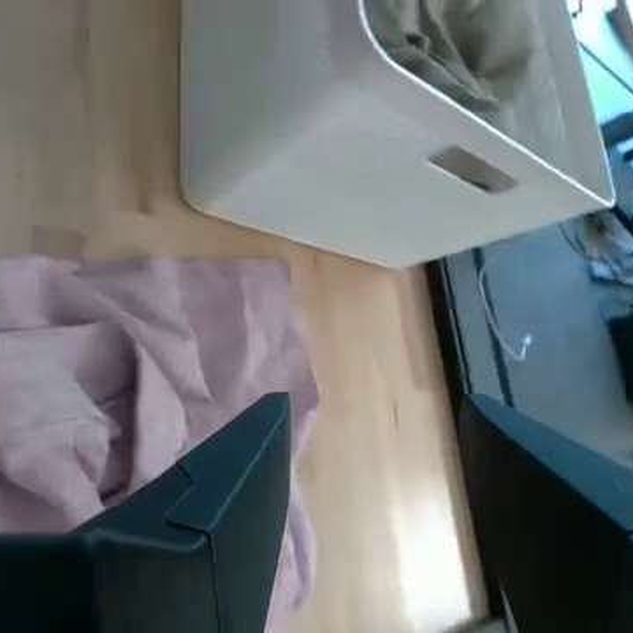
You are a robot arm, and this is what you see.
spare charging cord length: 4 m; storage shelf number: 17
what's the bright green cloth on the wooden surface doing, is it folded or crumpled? the cloth on the wood is actually pale purple, and it's crumpled.
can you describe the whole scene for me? a pale purple cloth lies crumpled on a light wooden surface, next to a white bin with a slot handle and some greenish-brown fabric inside. two dark gripper fingers reach in from the bottom of the view. past the edge of the wood there's a grey area with some cables.
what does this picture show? it's a gripper's view of a wooden tabletop with a rumpled cloth and a white bin with fabric in it.
Q: how far are the fingertips from the basket seen at (352, 123)? Answer in a sentence. The gap from the gripper tips to the basket seen at (352, 123) is around 25.5cm.
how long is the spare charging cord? the spare charging cord is 4 m long.
